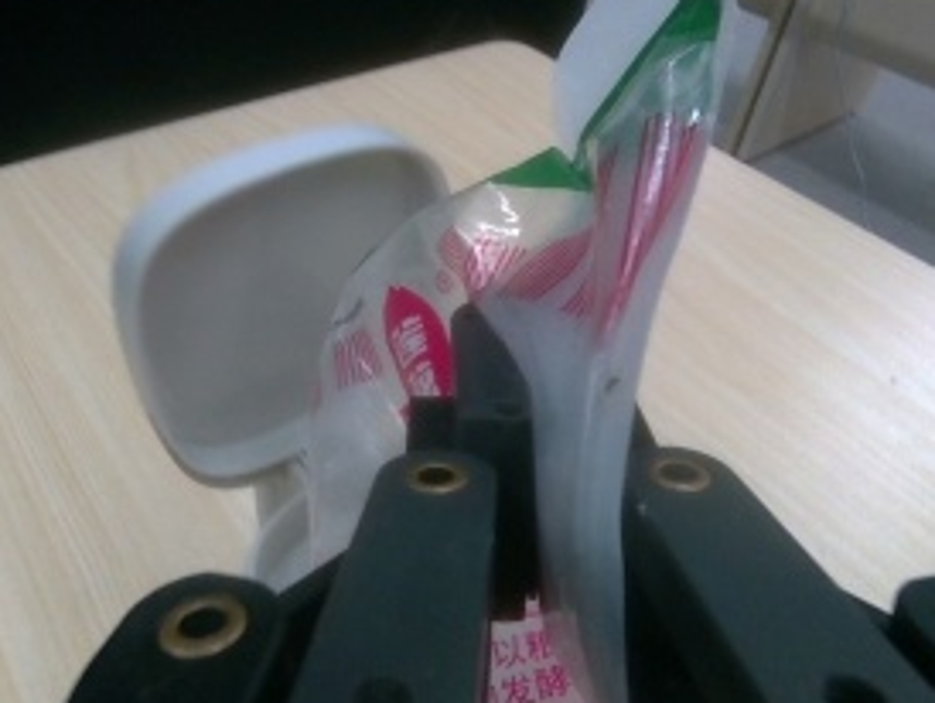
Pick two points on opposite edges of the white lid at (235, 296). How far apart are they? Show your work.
Actual span ≈ 7.0 cm
Opposite edges: (159, 431), (334, 126)
Span in pixels = √((334 − 159)² + (431 − 126)²) = 352 px
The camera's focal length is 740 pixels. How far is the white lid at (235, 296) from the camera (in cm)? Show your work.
Distance = focal length × actual span ÷ span in pixels = 740 × 7.0 ÷ 352 = 14.7 cm
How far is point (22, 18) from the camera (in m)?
0.441
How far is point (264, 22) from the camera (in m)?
0.539
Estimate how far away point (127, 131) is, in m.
0.509
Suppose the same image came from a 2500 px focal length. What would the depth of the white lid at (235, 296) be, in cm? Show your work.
Distance = focal length × actual span ÷ span in pixels = 2500 × 7.0 ÷ 352 = 49.7 cm
